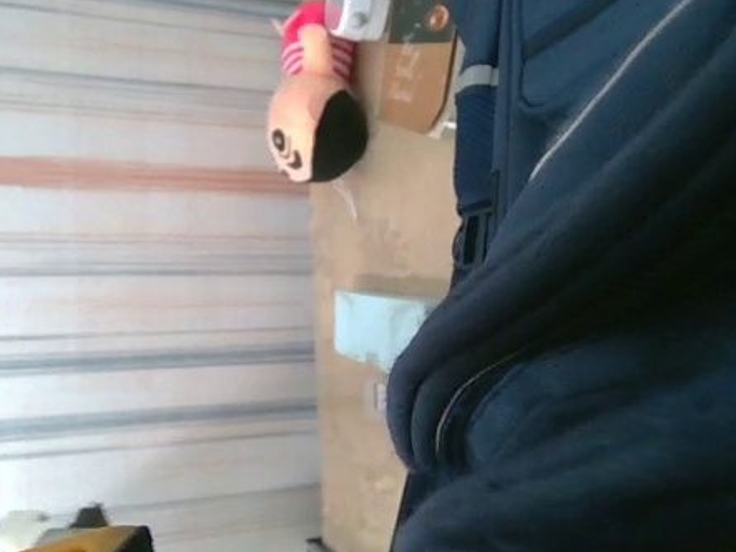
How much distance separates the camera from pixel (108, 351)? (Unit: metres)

0.770 m

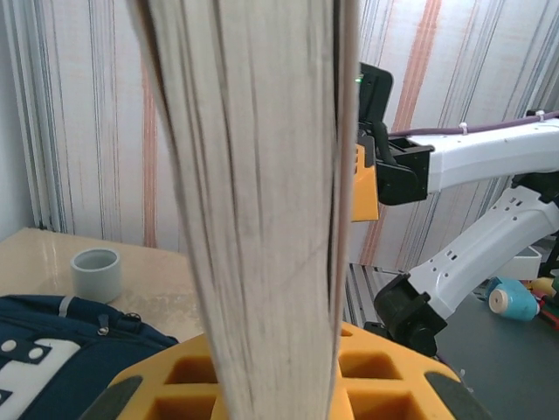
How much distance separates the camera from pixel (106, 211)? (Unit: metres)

0.806 m

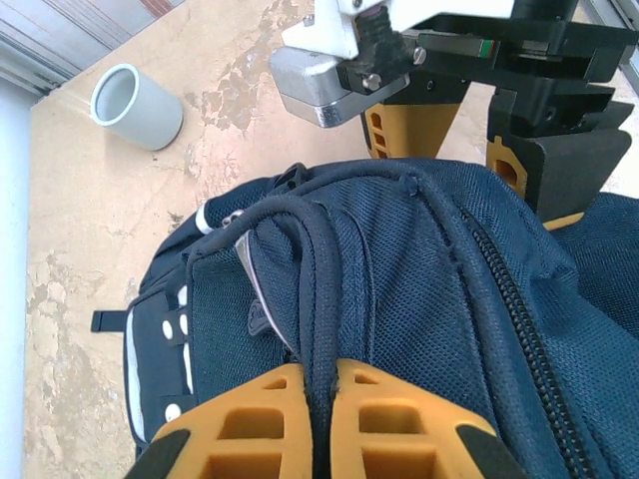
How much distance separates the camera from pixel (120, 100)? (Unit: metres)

0.452 m

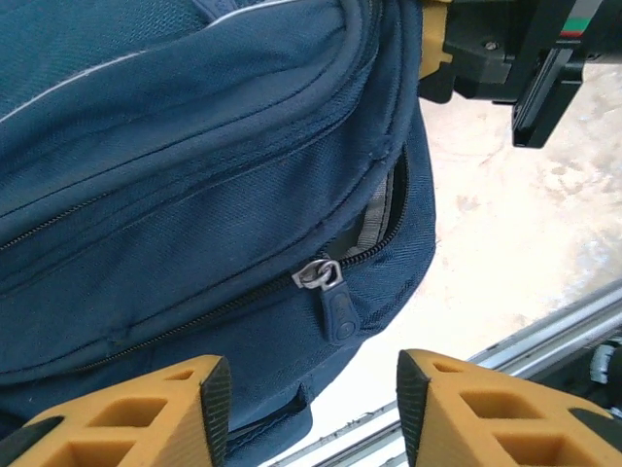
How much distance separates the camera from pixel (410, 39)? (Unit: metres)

0.107 m

